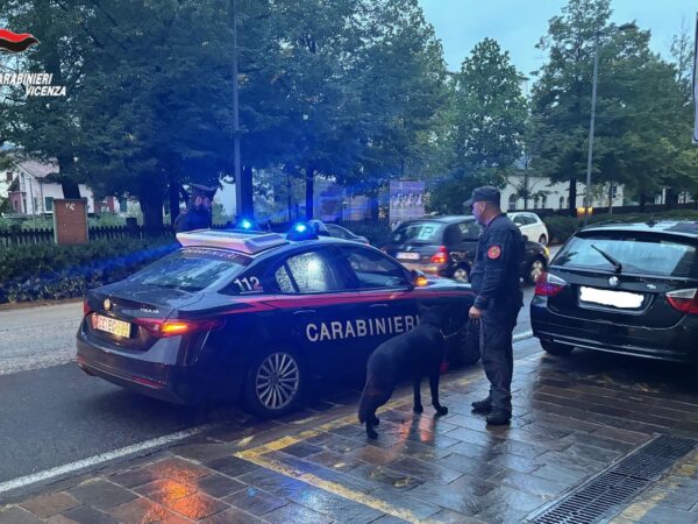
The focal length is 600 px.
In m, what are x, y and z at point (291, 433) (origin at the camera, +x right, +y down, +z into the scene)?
(-0.43, 1.27, 4.40)

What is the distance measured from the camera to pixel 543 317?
6098 mm

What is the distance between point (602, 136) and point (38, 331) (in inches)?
1051

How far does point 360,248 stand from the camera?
218 inches

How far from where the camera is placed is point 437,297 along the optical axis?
19.2 ft

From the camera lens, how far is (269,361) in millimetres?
4659

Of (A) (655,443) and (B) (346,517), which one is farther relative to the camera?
(A) (655,443)

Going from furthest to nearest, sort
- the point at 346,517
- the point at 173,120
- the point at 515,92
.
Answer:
the point at 515,92, the point at 173,120, the point at 346,517

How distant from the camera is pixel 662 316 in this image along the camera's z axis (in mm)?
5224

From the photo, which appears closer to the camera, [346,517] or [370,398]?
[346,517]

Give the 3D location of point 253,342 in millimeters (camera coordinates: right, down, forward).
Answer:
(-727, 613, 4515)

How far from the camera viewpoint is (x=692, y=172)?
3264 cm

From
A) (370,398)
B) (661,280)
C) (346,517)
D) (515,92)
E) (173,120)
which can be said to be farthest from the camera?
(515,92)

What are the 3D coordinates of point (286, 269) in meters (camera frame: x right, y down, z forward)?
(-0.52, 0.06, 4.95)

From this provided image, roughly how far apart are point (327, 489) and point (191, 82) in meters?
13.8

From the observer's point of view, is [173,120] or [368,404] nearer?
[368,404]

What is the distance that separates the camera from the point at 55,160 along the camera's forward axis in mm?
19209

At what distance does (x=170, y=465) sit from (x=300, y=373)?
4.32 ft

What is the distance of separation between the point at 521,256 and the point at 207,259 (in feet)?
8.41

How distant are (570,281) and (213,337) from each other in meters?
3.55

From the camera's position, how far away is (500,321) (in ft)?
14.9

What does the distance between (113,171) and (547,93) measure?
21.8 meters

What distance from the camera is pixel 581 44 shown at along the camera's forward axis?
28.6 meters
